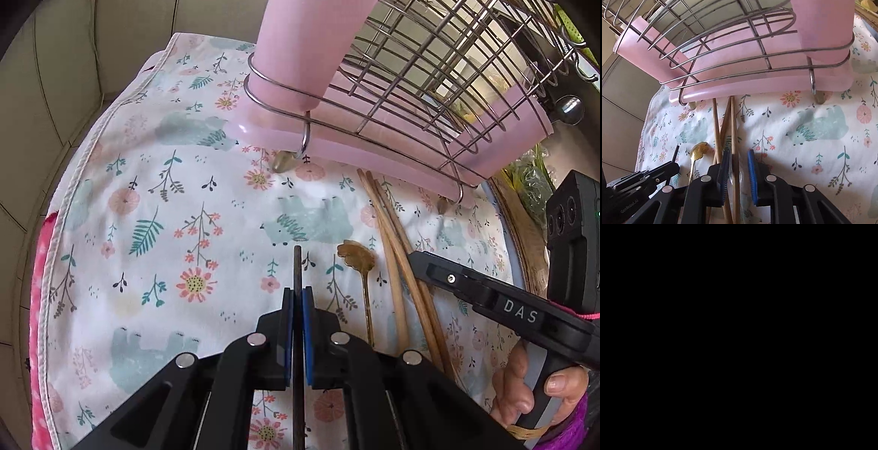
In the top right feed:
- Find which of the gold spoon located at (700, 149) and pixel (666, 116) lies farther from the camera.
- Pixel (666, 116) lies farther out.
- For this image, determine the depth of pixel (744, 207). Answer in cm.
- I'd say 10.2 cm.
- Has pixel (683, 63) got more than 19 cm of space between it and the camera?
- no
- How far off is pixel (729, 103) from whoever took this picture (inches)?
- 6.5 in.
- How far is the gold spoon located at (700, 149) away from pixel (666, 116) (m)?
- Straight line: 0.140 m.
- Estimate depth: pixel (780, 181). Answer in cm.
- Looks like 7.1 cm.
